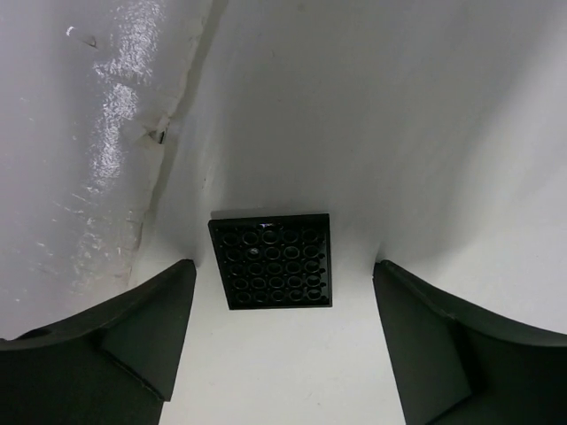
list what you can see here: black studded square piece, two gripper fingers, pale surface, whitish raised edge
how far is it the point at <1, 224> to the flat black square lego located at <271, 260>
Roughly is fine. 11 cm
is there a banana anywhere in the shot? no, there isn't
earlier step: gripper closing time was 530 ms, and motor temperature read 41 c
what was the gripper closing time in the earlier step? the gripper closing time was 530 ms.
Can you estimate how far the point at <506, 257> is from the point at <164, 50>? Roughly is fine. 15 cm
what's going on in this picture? a dark, roughly square piece with rows of round shapes on it sits on a pale surface between two black gripper fingers.
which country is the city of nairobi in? kenya
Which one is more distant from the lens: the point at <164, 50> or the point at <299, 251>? the point at <299, 251>
